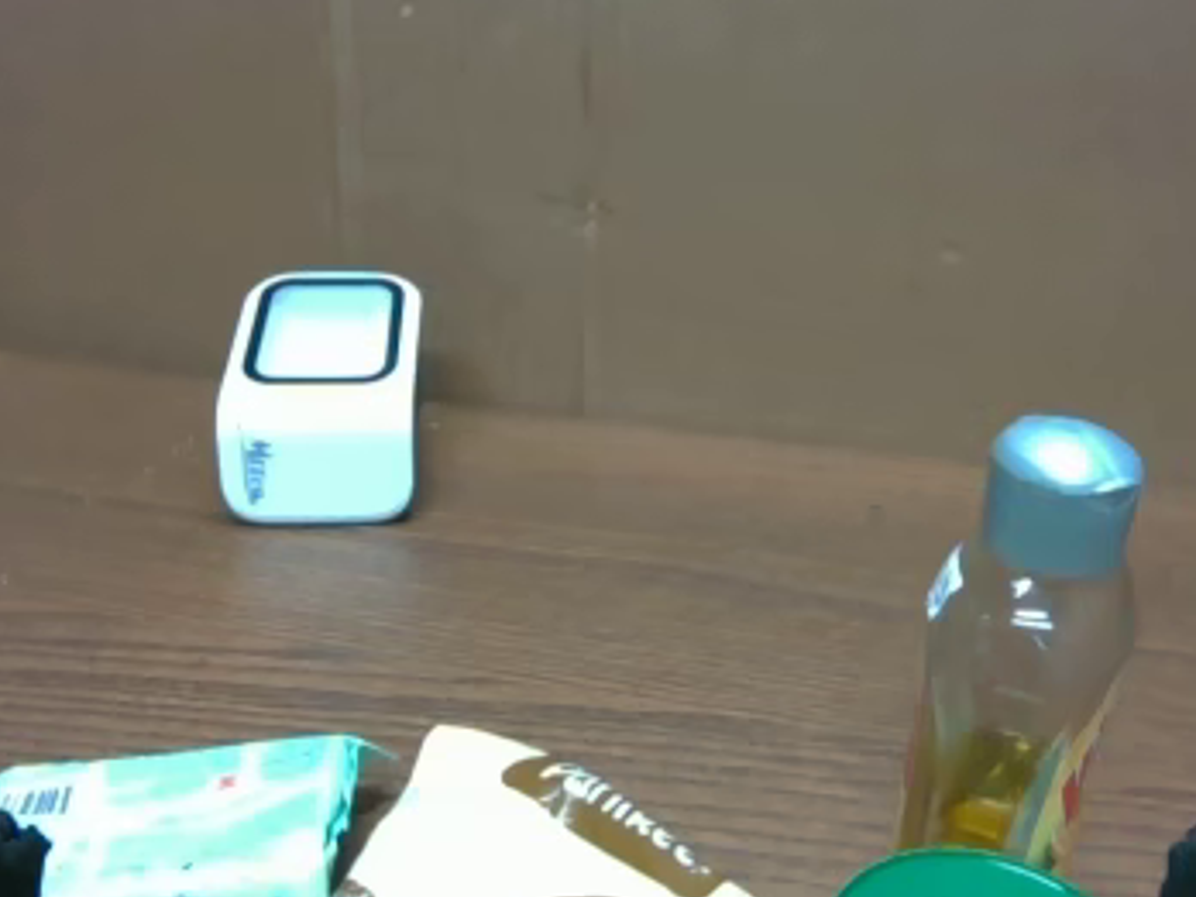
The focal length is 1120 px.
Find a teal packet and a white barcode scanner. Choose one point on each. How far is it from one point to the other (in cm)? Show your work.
Teal packet: at (194, 833), depth ~ 31.2 cm
White barcode scanner: at (321, 362), depth ~ 52.6 cm
Offset across the image ~ 15.4 cm
Depth offset = 52.6 - 31.2 = 21.4 cm
Straight-line distance = sqrt(offset across the image**2 + depth offset**2) = sqrt(15.4**2 + 21.4**2) = 26.4 cm
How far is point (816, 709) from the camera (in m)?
0.41
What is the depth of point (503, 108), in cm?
59.0
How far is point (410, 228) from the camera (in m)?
0.63
